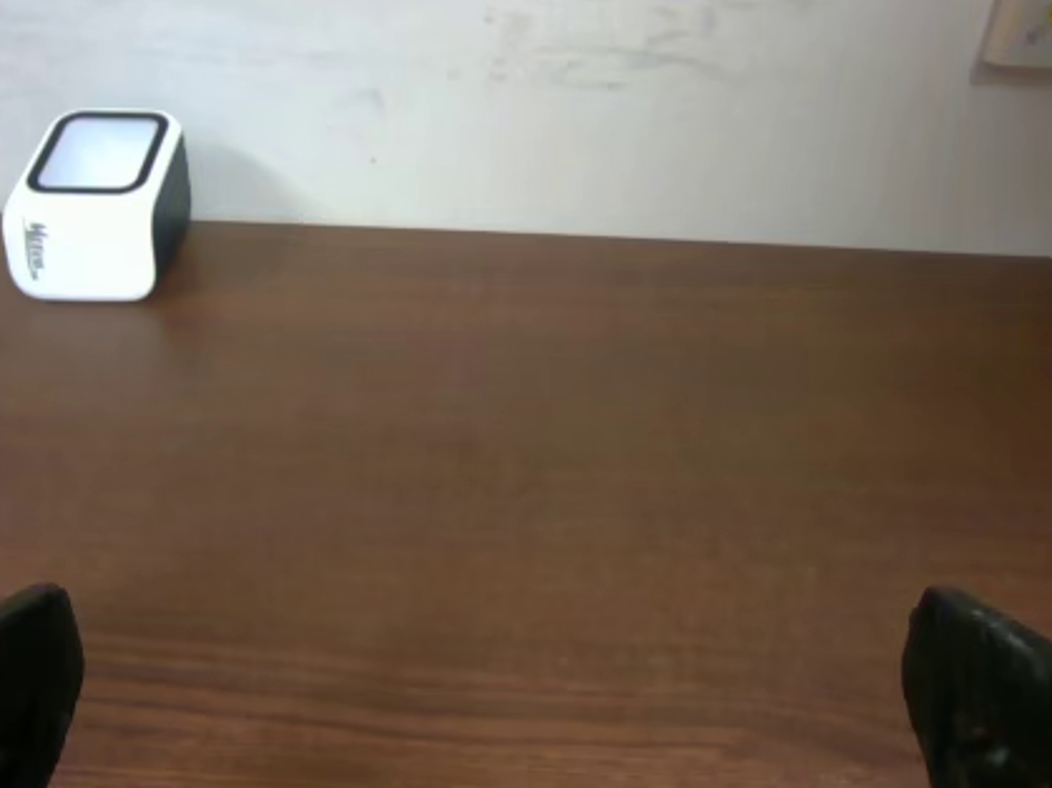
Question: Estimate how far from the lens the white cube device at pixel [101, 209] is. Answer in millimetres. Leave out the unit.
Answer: 485

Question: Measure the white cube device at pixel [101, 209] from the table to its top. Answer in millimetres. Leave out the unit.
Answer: 88

